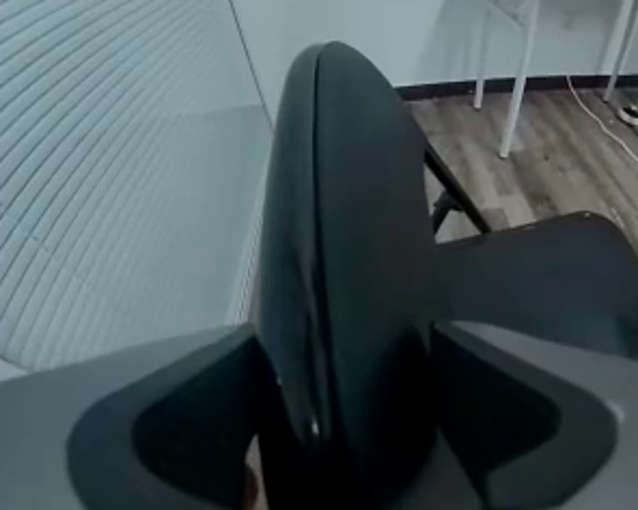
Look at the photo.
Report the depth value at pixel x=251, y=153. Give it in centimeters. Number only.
102.2
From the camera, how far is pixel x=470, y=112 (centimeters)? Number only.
122.5
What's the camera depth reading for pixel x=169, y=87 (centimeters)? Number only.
55.8
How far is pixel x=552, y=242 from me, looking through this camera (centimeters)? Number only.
46.6
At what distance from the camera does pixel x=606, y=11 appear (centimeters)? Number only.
80.3
